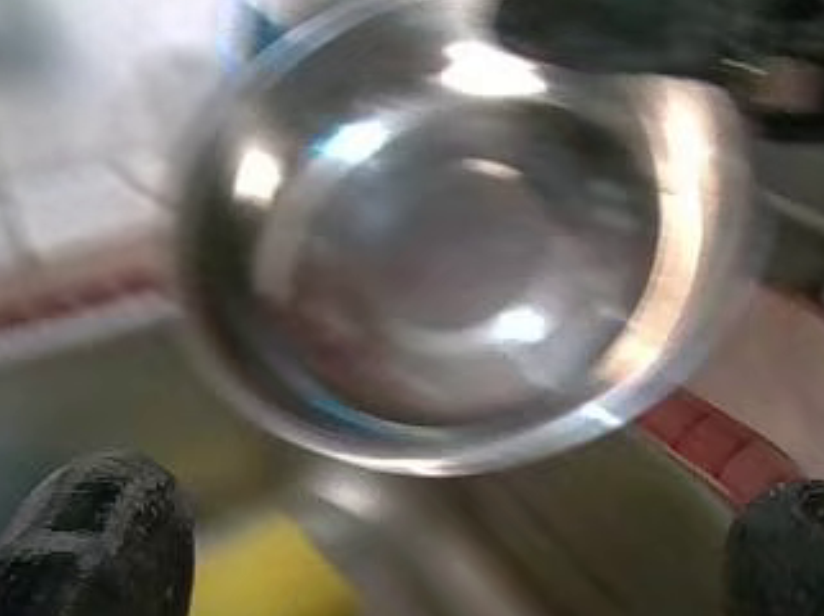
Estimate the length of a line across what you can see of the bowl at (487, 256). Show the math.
Actual span ≈ 13.5 cm
Endpoints: (211, 110), (692, 365)
Span in pixels = √((692 - 211)² + (365 - 110)²) = 544 px
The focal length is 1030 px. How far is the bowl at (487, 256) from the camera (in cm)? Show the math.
Distance = focal length × actual span / span in pixels = 1030 × 13.5 / 544 = 25.6 cm
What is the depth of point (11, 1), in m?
0.468
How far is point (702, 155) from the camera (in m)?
0.247
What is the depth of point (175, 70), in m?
0.469
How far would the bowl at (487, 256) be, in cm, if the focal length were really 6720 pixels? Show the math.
Distance = focal length × actual span / span in pixels = 6720 × 13.5 / 544 = 166.8 cm
